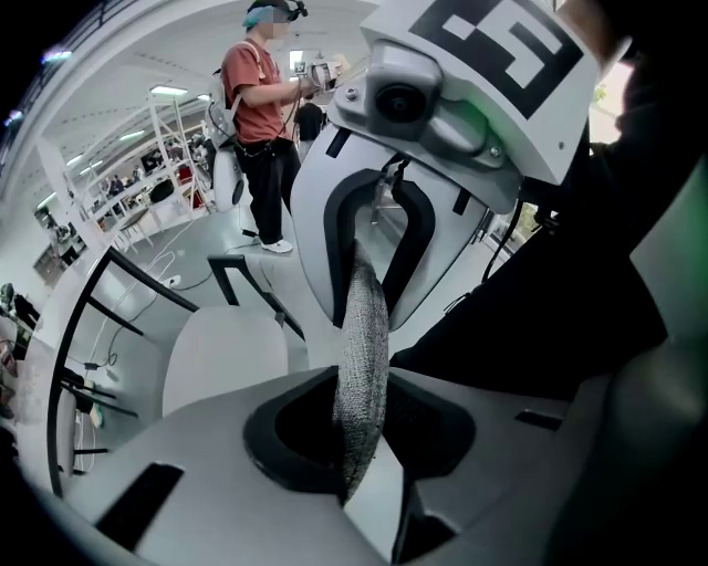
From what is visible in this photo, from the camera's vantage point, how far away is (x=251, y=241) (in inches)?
54.20

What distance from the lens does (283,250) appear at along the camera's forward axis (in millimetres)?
1303

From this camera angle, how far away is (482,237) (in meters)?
1.623

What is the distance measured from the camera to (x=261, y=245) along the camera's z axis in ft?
4.367

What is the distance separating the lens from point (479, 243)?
1.607 m
